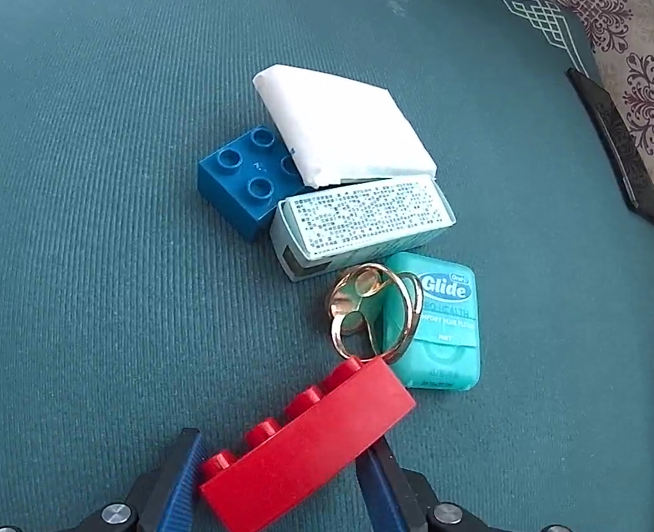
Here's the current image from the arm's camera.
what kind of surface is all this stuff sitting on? it's on a dark teal surface with a fine ribbed texture.
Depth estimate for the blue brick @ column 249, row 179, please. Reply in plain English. The distance from the camera to the blue brick @ column 249, row 179 is 5.2 inches.
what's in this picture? a gripper is at a red toy brick, next to a teal glide floss case, some shiny gold-coloured rings, a pale printed box, a white packet and a blue toy brick on a dark teal surface.
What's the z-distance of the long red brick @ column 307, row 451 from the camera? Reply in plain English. The long red brick @ column 307, row 451 appears at a camera distance of 3.7 inches.
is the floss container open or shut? it's shut.
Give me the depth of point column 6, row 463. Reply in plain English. Relative to the camera, point column 6, row 463 sits at a depth of 3.4 inches.
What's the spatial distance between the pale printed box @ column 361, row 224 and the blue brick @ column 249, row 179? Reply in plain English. A straight line from the pale printed box @ column 361, row 224 to the blue brick @ column 249, row 179 would be 1.6 inches long.
